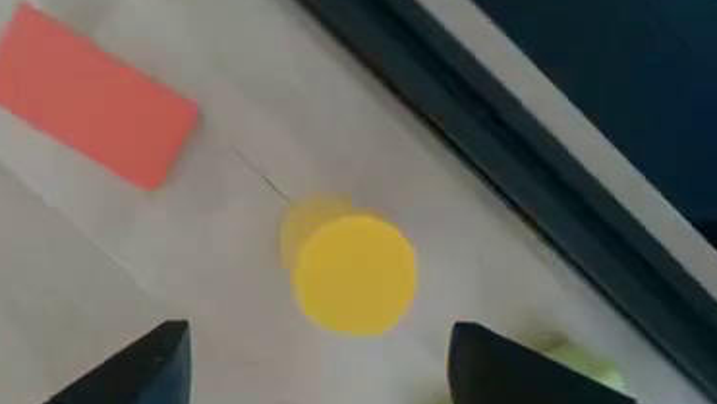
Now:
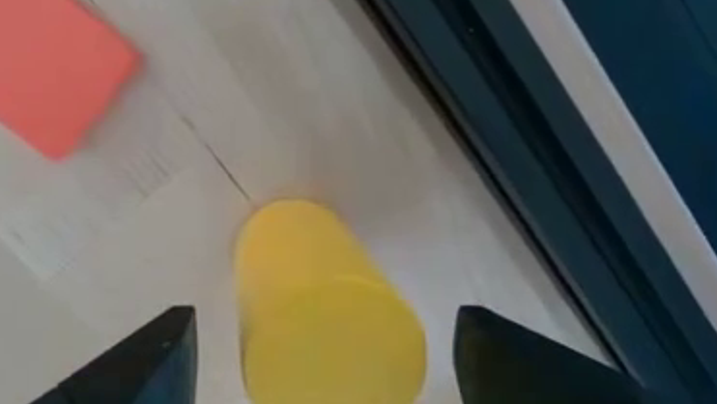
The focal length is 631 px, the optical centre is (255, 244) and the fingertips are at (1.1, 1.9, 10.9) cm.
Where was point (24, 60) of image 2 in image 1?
[124, 125]
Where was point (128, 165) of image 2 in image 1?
[199, 189]
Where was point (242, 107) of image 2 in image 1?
[276, 137]
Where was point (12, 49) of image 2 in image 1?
[115, 119]
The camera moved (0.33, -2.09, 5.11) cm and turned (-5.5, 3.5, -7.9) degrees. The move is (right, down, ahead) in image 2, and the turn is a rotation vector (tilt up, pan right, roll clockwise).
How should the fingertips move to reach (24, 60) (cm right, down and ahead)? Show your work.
Same point in image 1: (124, 125)
Lens distortion: small
Corrected for the turn = (124, 125) rotated by (5.5, -3.5, 7.9) degrees = (102, 38)
Disparity in x = 102 − 24 = 78 px
Pixels from centre = 102 − 255 = -153 px
Depth = (focal length × move right − pixels from centre × move ahead) ÷ disparity = (631 × 0.33 − (-153) × 5.11) ÷ 78 = (208.23 − (-781.83)) ÷ 78 = 990.06 ÷ 78 = 12.7 cm
Right of the camera = (x − centre x) × depth ÷ focal length = (24 − 255) × 12.7 ÷ 631 = -4.6 cm
Down from the camera = (y − centre y) × depth ÷ focal length = (60 − 244) × 12.7 ÷ 631 = -3.7 cm
From the fingertips = (right, down, depth) − fingertips = (-4.6, -3.7, 12.7) − (1.1, 1.9, 10.9) = (-5.7, -5.6, 1.8) cm
Would the fingertips close on that exact spot? no
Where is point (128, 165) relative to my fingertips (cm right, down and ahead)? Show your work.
Same point in image 1: (199, 189)
Lens distortion: small
Corrected for the turn = (199, 189) rotated by (5.5, -3.5, 7.9) degrees = (171, 117)
Disparity in y = 117 − 165 = -48 px
Pixels from centre = 117 − 244 = -127 px
Depth = (focal length × move down − pixels from centre × move ahead) ÷ disparity = (631 × (-2.09) − (-127) × 5.11) ÷ (-48) = (-1318.79 − (-648.97)) ÷ (-48) = -669.82 ÷ (-48) = 14.0 cm
Right of the camera = (x − centre x) × depth ÷ focal length = (128 − 255) × 14.0 ÷ 631 = -2.8 cm
Down from the camera = (y − centre y) × depth ÷ focal length = (165 − 244) × 14.0 ÷ 631 = -1.8 cm
From the fingertips = (right, down, depth) − fingertips = (-2.8, -1.8, 14.0) − (1.1, 1.9, 10.9) = (-3.9, -3.7, 3.1) cm
Would the fingertips close on that exact spot? no
